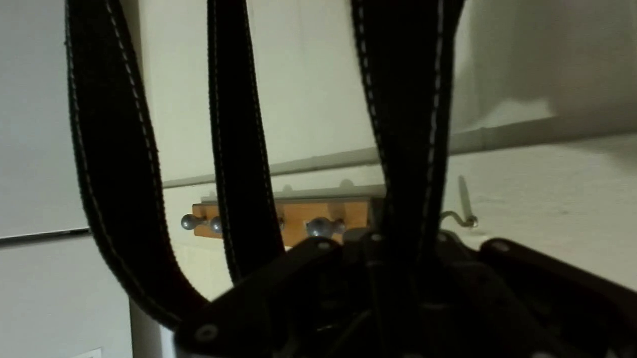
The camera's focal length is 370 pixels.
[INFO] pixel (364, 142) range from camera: 0.302 metres
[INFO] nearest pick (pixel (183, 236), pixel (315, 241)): Pixel (315, 241)
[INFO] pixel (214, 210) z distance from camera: 0.440 metres
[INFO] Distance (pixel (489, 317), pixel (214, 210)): 0.393 metres
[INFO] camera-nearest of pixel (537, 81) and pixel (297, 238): Pixel (537, 81)
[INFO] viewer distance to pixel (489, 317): 0.082 metres
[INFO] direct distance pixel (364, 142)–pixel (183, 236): 0.383 metres
